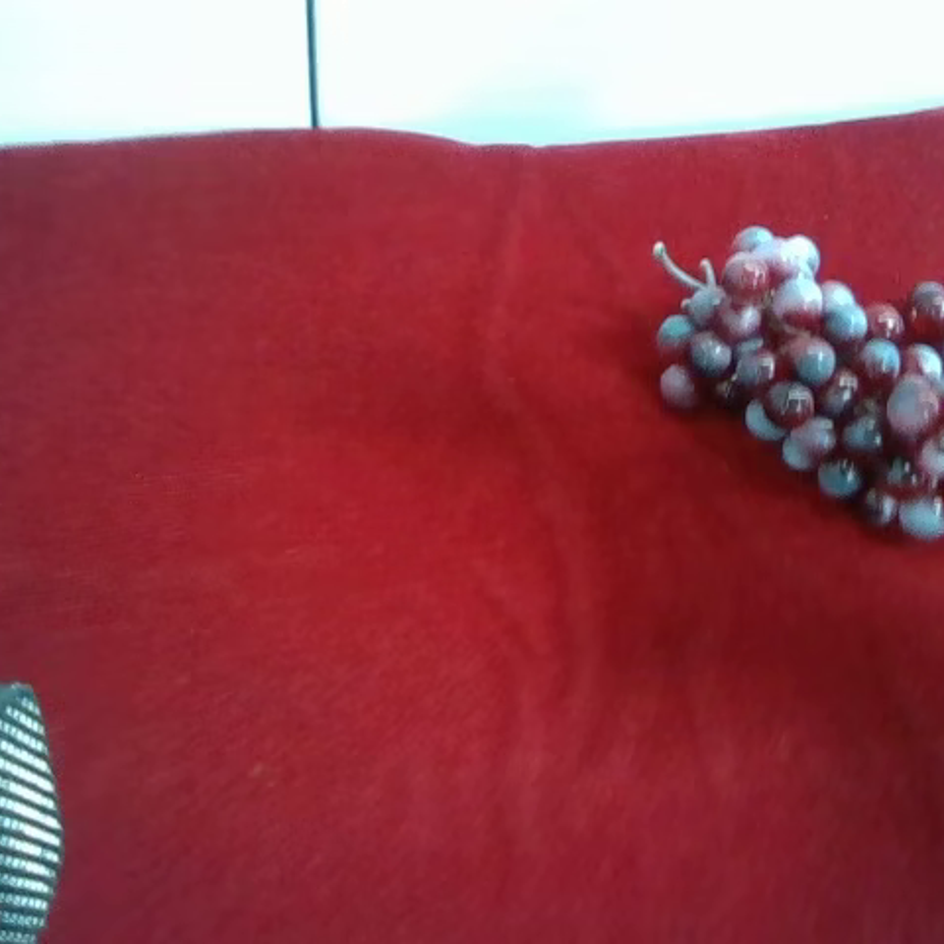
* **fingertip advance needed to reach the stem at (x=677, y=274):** 39 cm.
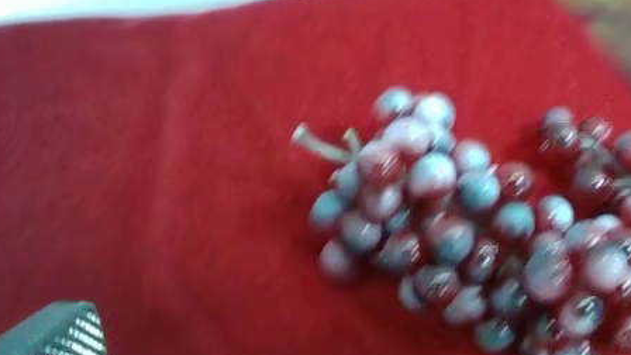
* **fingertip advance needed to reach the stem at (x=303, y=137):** 24 cm.
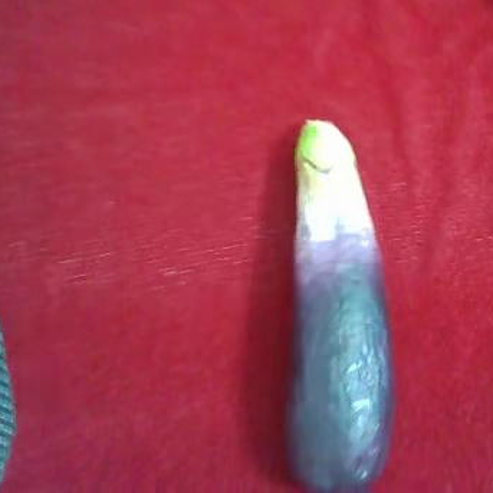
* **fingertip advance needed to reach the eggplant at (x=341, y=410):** 17 cm.
